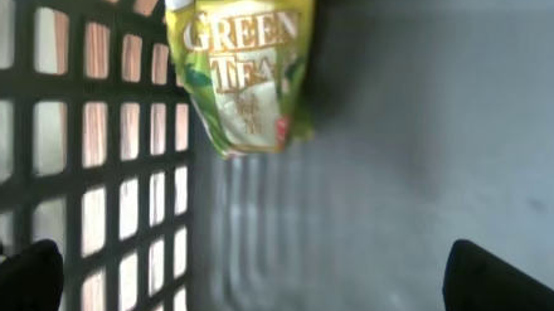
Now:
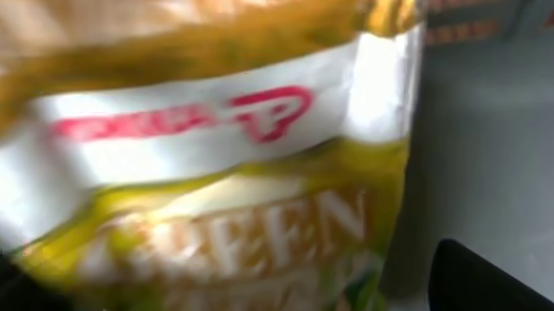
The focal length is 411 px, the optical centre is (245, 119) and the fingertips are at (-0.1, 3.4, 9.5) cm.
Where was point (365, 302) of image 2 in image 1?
[295, 83]
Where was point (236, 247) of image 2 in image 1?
[244, 33]
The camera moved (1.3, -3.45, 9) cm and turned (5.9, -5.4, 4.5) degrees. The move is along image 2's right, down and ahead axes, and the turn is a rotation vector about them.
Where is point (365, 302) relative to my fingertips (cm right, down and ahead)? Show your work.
In image 1: (295, 83)
Lens distortion: small
Without the rotation = (295, 83) rotated by (-5.9, 5.4, -4.5) degrees = (333, 120)
Parallax in y = 120 - 302 = -182 px
Pixels from centre = 120 - 119 = 1 px
Depth = (focal length * move down - pixels from centre * move ahead) / parallax = (411 * (-3.45) - 1 * 9) / (-182) = (-1417.95 - 9) / (-182) = -1426.95 / (-182) = 7.8 cm
Right of the camera = (x - centre x) * depth / focal length = (365 - 245) * 7.8 / 411 = 2.3 cm
Down from the camera = (y - centre y) * depth / focal length = (302 - 119) * 7.8 / 411 = 3.5 cm
Offset = (right, down, depth) - fingertips = (2.3, 3.5, 7.8) - (-0.1, 3.4, 9.5) = (2.4, 0.1, -1.7) cm
Would closing now pinch that exact spot? maybe
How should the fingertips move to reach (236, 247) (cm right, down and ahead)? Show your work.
In image 1: (244, 33)
Lens distortion: small
Without the rotation = (244, 33) rotated by (-5.9, 5.4, -4.5) degrees = (278, 75)
Parallax in y = 75 - 247 = -172 px
Pixels from centre = 75 - 119 = -44 px
Depth = (focal length * move down - pixels from centre * move ahead) / parallax = (411 * (-3.45) - (-44) * 9) / (-172) = (-1417.95 - (-396)) / (-172) = -1021.95 / (-172) = 5.9 cm
Right of the camera = (x - centre x) * depth / focal length = (236 - 245) * 5.9 / 411 = -0.1 cm
Down from the camera = (y - centre y) * depth / focal length = (247 - 119) * 5.9 / 411 = 1.8 cm
Offset = (right, down, depth) - fingertips = (-0.1, 1.8, 5.9) - (-0.1, 3.4, 9.5) = (0.0, -1.6, -3.6) cm
Would closing now pinch that exact spot? no
